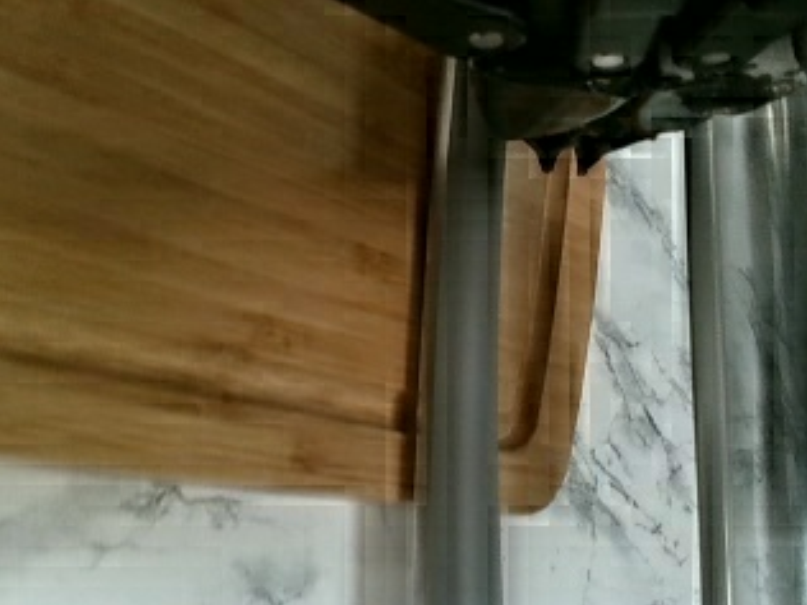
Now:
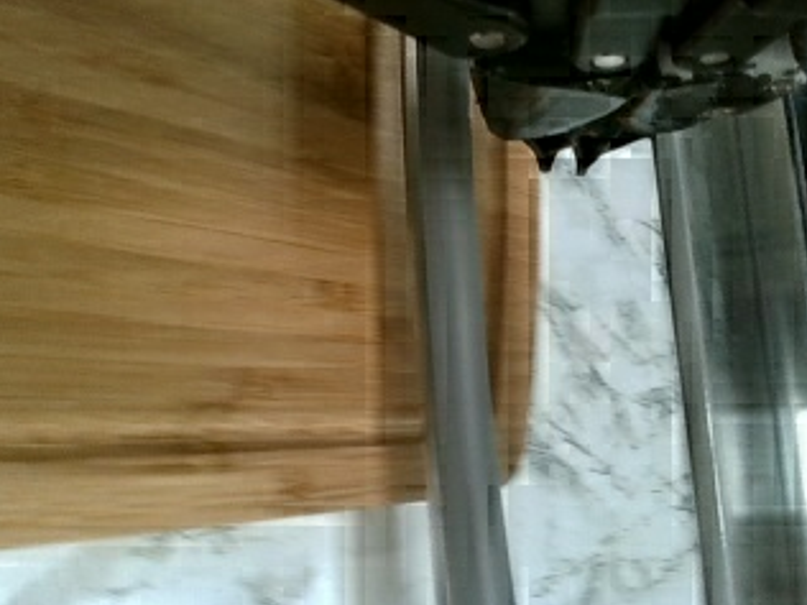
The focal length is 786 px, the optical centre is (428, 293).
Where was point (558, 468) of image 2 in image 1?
[600, 514]
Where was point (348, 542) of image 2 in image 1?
[360, 544]
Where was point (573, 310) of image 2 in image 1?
[630, 346]
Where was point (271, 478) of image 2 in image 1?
[281, 441]
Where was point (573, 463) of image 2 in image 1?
[618, 512]
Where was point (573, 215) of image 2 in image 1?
[637, 247]
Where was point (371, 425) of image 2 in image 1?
[393, 408]
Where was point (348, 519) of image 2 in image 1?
[363, 516]
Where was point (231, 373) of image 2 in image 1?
[252, 318]
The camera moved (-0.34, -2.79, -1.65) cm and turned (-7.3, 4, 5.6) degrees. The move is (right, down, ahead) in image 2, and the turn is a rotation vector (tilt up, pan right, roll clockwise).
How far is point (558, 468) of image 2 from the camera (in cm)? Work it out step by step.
In image 1: (600, 514)
Lens distortion: small
Corrected for the turn = (600, 514) rotated by (7.3, -4, -5.6) degrees = (555, 393)
Shift in y = 393 - 468 = -75 px
Pixels from centre = 393 - 293 = 100 px
Depth = (focal length · move down - pixels from centre · move ahead) / shift = (786 · (-2.79) - 100 · (-1.65)) / (-75) = (-2192.94 - (-165)) / (-75) = -2027.94 / (-75) = 27.0 cm
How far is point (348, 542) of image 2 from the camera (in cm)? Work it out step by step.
In image 1: (360, 544)
Lens distortion: small
Corrected for the turn = (360, 544) rotated by (7.3, -4, -5.6) degrees = (327, 447)
Shift in y = 447 - 542 = -95 px
Pixels from centre = 447 - 293 = 154 px
Depth = (focal length · move down - pixels from centre · move ahead) / shift = (786 · (-2.79) - 154 · (-1.65)) / (-95) = (-2192.94 - (-254.1)) / (-95) = -1938.84 / (-95) = 20.4 cm
